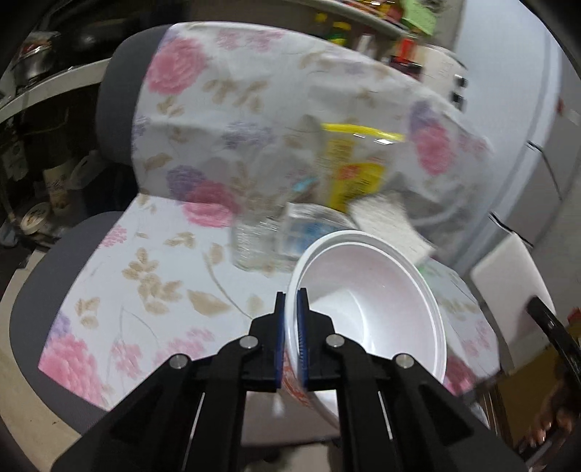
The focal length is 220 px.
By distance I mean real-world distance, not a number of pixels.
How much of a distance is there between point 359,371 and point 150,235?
354 mm

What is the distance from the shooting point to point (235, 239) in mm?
345

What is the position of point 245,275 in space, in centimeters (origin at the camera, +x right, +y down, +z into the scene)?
(-5.9, 4.0, 29.1)

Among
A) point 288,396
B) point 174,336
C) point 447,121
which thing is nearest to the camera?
point 288,396

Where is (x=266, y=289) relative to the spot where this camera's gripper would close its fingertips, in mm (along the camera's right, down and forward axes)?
(-30, 22, 149)

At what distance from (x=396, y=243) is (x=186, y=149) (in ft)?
1.164

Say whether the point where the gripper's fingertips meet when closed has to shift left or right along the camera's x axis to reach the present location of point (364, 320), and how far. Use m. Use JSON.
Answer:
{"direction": "right", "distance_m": 0.067}

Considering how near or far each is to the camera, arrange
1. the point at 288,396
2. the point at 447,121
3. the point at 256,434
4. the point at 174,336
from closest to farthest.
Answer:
1. the point at 256,434
2. the point at 288,396
3. the point at 174,336
4. the point at 447,121

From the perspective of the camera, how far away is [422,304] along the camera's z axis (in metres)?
0.165

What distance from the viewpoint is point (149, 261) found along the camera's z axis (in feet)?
0.884

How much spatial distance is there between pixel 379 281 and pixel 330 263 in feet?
0.172

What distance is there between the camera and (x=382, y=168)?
0.282m

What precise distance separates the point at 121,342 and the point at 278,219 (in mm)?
324

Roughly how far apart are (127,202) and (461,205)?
0.733m

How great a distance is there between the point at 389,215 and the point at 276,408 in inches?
11.94

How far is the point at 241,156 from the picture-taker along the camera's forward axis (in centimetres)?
31.7

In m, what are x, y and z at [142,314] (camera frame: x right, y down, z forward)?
(-0.170, 0.080, 0.207)

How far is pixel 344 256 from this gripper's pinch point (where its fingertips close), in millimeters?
61

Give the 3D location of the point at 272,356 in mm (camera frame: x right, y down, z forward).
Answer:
(-6, 39, 71)

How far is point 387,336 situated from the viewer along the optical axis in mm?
175

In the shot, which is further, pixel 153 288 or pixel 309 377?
pixel 153 288

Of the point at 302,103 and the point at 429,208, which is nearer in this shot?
the point at 302,103

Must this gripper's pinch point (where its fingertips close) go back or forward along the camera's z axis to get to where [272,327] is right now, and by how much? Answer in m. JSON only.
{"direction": "back", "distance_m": 0.043}

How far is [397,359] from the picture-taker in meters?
0.064

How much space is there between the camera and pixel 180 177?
1.113 feet

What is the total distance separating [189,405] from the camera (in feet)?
0.170
